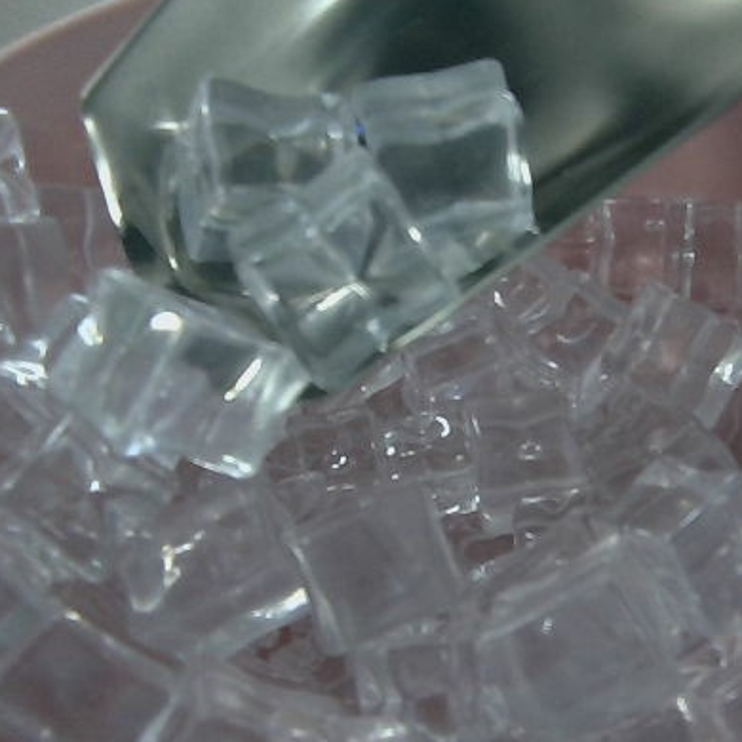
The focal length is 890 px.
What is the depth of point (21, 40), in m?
0.171
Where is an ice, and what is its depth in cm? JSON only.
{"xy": [442, 130], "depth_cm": 10.5}
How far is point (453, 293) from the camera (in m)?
0.108
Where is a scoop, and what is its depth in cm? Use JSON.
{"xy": [628, 40], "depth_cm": 11.4}
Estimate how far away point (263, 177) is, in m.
0.109
